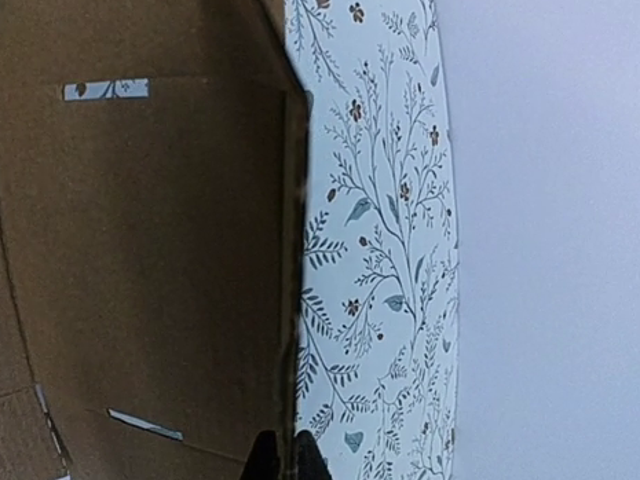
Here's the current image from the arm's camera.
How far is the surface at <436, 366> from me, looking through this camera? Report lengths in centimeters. 46.8 centimeters.
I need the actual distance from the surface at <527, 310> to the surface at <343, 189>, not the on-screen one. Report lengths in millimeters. 261 millimeters.
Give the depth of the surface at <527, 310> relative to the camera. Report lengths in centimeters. 44.7 centimeters.
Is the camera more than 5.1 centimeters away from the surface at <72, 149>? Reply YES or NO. YES.
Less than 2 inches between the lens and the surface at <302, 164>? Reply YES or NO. NO.
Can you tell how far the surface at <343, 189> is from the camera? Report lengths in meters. 0.314 meters.
